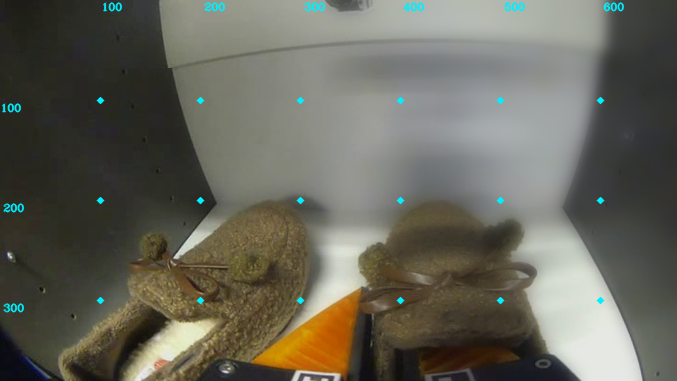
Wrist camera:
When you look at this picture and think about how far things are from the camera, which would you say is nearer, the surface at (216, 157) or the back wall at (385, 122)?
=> the back wall at (385, 122)
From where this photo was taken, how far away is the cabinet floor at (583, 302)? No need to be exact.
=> 14 centimetres
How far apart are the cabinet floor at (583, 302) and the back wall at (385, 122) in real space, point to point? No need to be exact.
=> 20 centimetres
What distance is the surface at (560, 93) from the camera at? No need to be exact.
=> 16 centimetres
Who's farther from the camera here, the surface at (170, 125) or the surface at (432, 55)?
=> the surface at (170, 125)
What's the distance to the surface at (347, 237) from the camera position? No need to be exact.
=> 25 centimetres
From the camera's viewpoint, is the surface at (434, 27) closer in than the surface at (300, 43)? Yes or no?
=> yes
